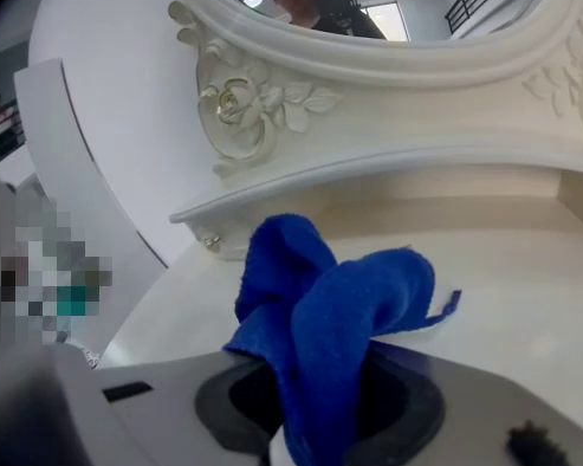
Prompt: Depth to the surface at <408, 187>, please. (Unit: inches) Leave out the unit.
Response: 7.8

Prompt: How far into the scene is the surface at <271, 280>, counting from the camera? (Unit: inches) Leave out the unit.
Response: 3.9

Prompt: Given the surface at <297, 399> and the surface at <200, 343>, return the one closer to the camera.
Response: surface at <297, 399>

